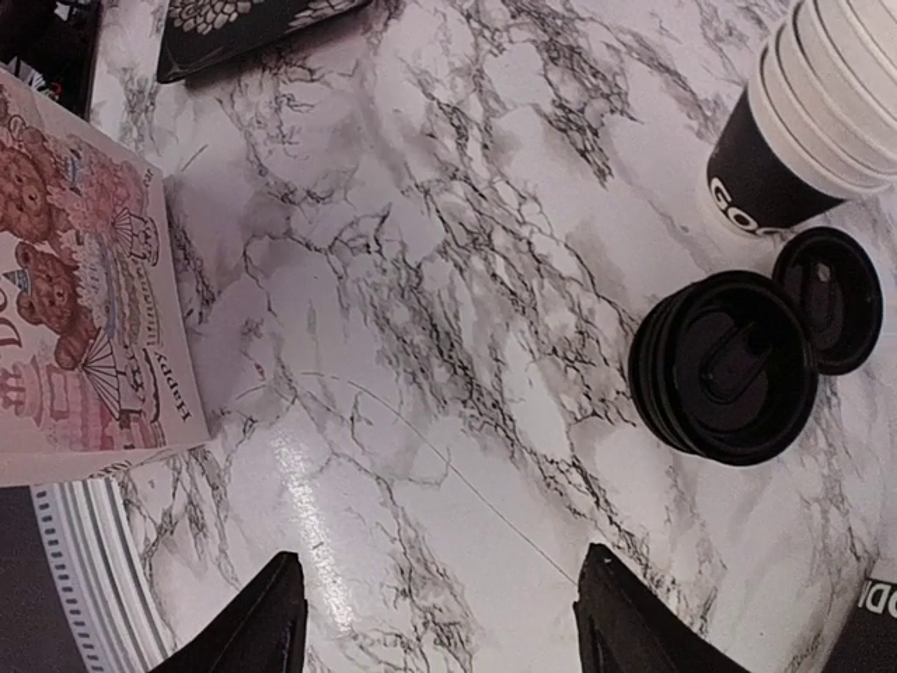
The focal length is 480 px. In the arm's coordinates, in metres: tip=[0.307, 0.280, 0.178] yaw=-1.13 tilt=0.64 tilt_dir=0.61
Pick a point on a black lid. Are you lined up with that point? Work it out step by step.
Black lid: at (823, 269)
Going straight down, the gripper lands at: (476, 480)
Error right in the picture ≈ 0.231 m
Error up in the picture ≈ 0.115 m
Picture right, in the arm's axes = (cos(yaw), sin(yaw)) = (cos(-1.13), sin(-1.13)) = (0.427, -0.904)
Picture up, in the arm's axes = (-sin(yaw), cos(yaw)) = (0.904, 0.427)
Move = error right × picture right + error up × picture up = 0.231 × (0.427, -0.904) + 0.115 × (0.904, 0.427) = (0.203, -0.160) m
New position = tip + move = (0.307, 0.280) + (0.203, -0.160) = (0.510, 0.120) m
Distance to move = √(0.203² + (-0.160)²) = 0.258 m
Lined up (within 0.02 m)? 0.258 ≥ 0.02, so no
